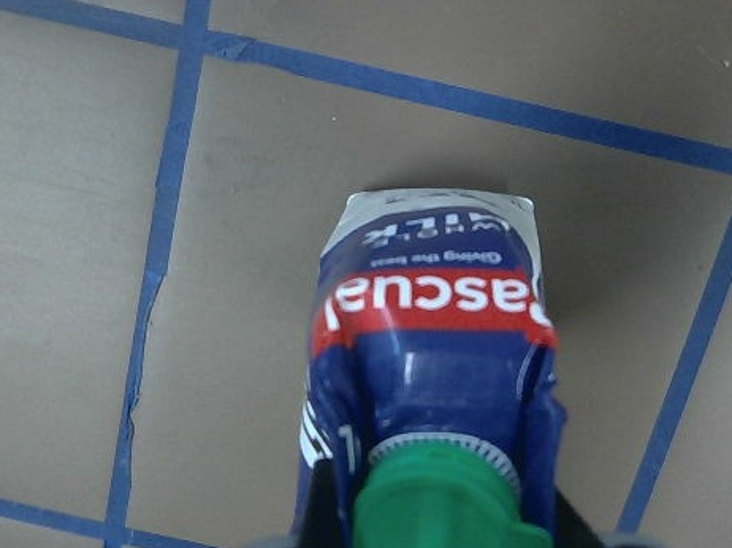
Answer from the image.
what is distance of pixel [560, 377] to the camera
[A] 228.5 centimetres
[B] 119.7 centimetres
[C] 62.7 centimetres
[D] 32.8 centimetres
D
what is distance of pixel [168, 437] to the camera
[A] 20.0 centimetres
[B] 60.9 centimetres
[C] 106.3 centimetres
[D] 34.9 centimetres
D
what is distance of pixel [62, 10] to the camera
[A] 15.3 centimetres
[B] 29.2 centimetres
B
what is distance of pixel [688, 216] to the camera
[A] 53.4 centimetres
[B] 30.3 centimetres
B
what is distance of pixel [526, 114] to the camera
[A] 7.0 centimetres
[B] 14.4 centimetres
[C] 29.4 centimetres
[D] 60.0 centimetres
C
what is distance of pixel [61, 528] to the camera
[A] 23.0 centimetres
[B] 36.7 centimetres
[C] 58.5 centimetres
B
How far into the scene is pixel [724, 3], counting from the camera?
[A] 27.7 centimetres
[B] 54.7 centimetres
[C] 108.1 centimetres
A
